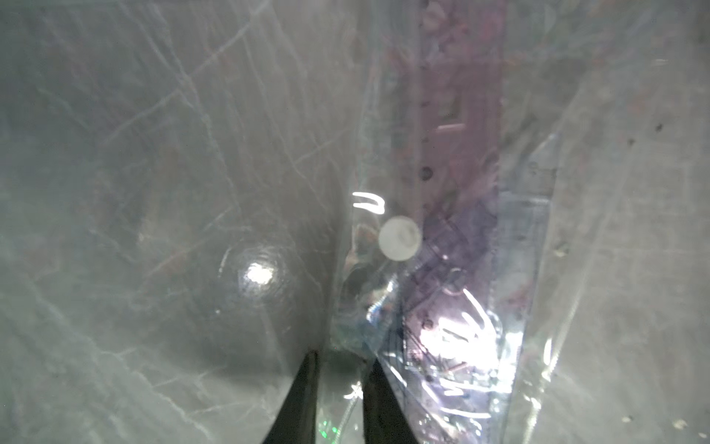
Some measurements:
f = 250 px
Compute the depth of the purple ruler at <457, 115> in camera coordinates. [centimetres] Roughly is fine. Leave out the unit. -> 8
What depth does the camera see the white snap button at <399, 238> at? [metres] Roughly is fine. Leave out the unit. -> 0.08
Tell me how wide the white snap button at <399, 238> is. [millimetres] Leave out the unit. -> 15
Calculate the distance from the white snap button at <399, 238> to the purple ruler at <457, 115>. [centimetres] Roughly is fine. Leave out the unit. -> 4
